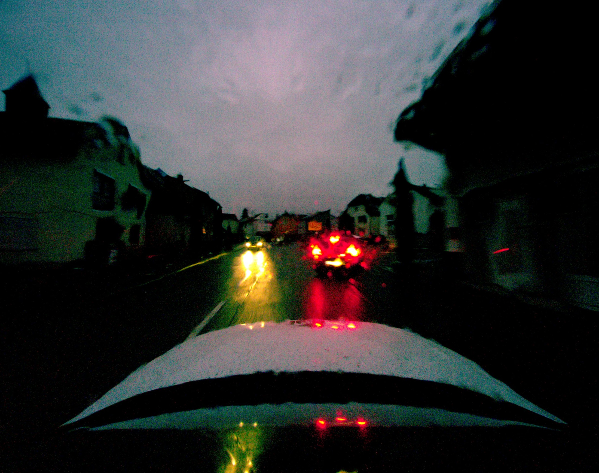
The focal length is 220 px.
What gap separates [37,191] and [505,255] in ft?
59.8

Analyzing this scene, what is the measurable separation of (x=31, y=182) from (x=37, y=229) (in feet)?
7.27

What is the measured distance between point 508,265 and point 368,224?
43.0m

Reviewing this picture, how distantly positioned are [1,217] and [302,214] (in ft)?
85.3

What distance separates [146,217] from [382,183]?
19171mm

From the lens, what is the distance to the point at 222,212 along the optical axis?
66.5 ft

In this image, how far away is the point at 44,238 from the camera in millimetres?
10618

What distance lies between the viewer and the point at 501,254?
17.3ft

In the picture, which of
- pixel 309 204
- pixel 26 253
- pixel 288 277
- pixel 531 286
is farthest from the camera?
pixel 309 204

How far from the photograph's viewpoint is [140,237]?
1747cm

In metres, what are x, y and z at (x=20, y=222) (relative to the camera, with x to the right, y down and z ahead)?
(-13.09, -0.56, 10.35)

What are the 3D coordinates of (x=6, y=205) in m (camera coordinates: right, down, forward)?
(-13.54, -1.32, 10.20)

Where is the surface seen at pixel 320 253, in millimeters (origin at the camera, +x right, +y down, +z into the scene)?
(660, 678, 8628)

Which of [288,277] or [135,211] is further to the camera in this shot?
[135,211]

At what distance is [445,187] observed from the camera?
6848 mm

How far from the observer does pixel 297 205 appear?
32.0 m

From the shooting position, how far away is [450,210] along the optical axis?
666 centimetres

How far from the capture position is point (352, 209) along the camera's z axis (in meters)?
51.3

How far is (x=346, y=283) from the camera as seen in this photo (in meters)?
7.09

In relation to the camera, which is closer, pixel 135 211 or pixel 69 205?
pixel 69 205

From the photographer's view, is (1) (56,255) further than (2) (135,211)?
No

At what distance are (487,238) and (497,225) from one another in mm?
402

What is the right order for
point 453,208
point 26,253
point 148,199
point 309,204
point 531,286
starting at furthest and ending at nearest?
point 309,204 > point 148,199 > point 26,253 > point 453,208 > point 531,286
